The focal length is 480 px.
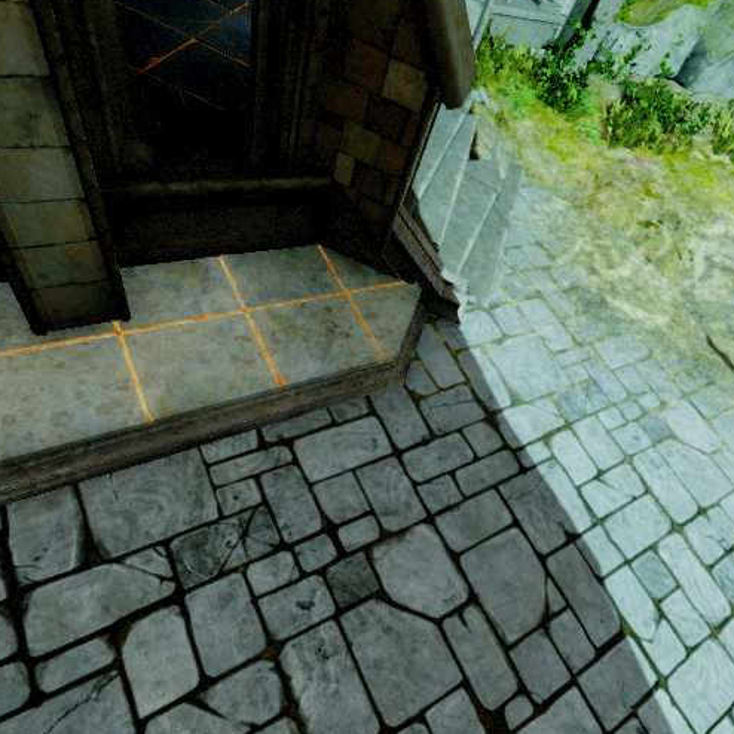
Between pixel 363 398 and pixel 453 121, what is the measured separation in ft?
17.0

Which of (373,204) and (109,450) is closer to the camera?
(109,450)

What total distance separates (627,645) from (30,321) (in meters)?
5.89

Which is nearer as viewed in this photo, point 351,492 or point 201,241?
point 351,492

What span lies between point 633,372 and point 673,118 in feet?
21.3

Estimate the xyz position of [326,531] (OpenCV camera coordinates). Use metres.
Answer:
(-0.35, 1.44, 4.05)

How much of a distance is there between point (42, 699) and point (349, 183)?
4872mm

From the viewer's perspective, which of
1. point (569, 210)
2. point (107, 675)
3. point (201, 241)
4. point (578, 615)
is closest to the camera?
point (107, 675)

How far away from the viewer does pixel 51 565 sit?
3.47 meters

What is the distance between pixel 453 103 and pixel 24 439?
14.0 feet

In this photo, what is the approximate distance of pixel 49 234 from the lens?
12.0 feet

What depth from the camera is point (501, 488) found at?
472 cm

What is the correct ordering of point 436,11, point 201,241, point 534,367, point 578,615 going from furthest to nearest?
point 534,367, point 201,241, point 578,615, point 436,11

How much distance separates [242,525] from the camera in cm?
393

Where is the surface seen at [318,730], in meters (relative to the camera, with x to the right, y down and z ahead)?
(-0.34, 2.60, 3.21)

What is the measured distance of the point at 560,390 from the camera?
18.8ft

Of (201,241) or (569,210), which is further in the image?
(569,210)

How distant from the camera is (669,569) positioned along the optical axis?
4.61 m

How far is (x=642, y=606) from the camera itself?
4311mm

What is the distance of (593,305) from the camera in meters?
6.88

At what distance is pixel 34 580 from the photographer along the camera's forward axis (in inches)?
133

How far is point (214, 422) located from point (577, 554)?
3.71m

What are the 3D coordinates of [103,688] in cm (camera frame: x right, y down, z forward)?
(-174, 214, 311)
